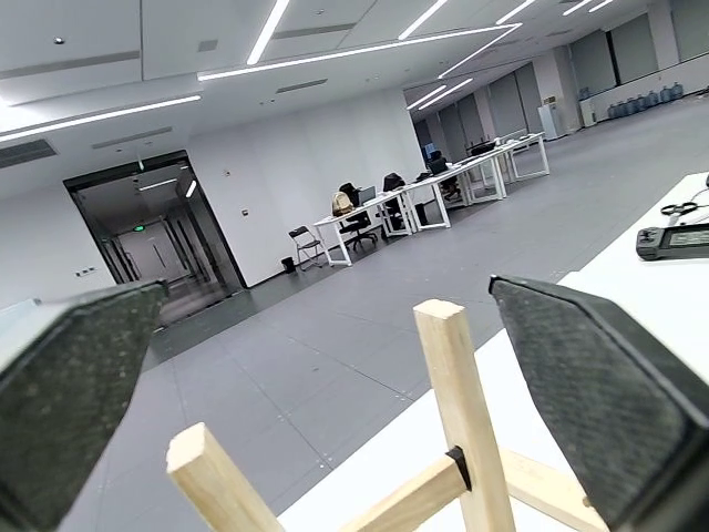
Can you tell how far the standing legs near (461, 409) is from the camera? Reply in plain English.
The depth of the standing legs near (461, 409) is 0.174 m.
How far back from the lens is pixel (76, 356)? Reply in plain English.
Looking through the camera, pixel (76, 356) is about 0.066 m away.
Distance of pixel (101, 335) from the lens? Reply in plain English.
Pixel (101, 335) appears at a camera distance of 0.072 m.
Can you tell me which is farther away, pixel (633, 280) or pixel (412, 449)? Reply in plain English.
Comparing pixel (633, 280) with pixel (412, 449), the object at greater depth is pixel (633, 280).
